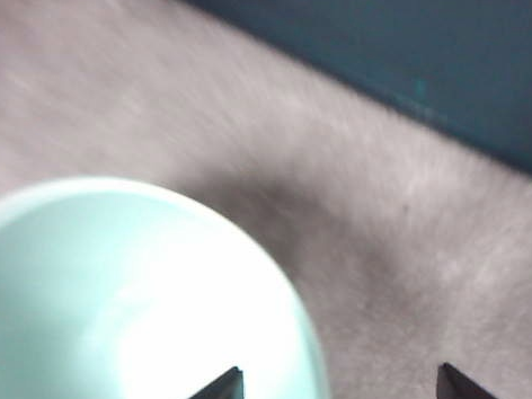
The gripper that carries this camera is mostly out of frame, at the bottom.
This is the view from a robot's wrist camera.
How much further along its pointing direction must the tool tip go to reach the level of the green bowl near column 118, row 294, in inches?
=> 2.4 in ahead.
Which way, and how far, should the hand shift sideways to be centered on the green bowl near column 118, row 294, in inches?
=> Around 3.1 in to the left.
